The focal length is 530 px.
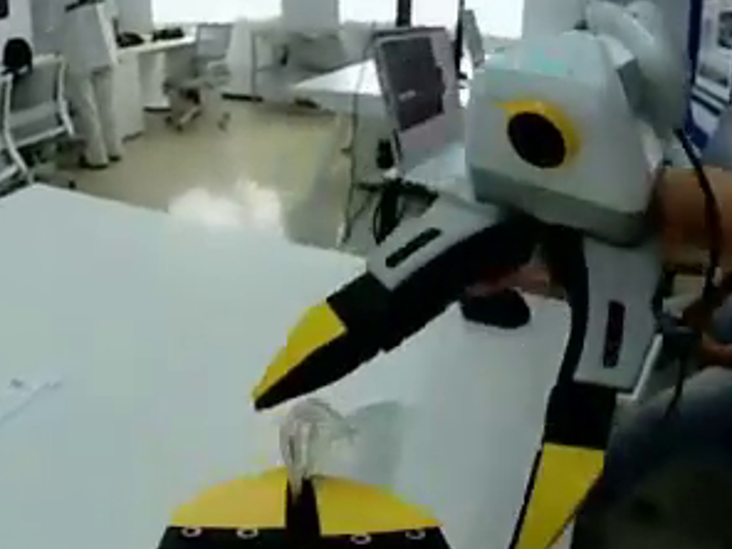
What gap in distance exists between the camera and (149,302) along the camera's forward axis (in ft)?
2.263

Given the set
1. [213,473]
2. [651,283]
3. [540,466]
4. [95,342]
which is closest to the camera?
[540,466]

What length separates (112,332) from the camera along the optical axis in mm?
622

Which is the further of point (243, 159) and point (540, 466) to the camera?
point (243, 159)

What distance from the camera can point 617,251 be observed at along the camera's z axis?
7.16 inches

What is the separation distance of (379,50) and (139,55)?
13.324 feet

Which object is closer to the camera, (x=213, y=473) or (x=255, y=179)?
(x=213, y=473)

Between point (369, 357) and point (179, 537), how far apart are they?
0.463 ft

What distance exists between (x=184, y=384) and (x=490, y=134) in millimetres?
483

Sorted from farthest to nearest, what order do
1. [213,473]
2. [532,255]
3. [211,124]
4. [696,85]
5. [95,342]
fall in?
[211,124], [696,85], [95,342], [213,473], [532,255]

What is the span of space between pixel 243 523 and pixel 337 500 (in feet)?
0.064

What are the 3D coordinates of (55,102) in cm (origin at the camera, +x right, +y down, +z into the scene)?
(-191.9, -105.5, 272.3)

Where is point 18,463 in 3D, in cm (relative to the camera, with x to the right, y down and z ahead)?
(-33.6, 19.9, 41.4)

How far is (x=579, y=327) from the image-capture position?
17.7 centimetres

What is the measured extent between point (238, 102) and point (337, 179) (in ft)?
7.486

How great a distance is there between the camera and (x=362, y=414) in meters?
0.544

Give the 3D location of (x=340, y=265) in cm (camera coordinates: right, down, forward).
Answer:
(-4.0, -1.3, 81.6)

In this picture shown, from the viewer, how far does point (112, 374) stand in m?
0.554

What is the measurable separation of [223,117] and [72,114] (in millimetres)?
1520

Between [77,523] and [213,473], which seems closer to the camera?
[77,523]

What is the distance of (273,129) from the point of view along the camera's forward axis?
436.5 centimetres

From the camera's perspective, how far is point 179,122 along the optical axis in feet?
13.970

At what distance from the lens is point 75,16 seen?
2.770m
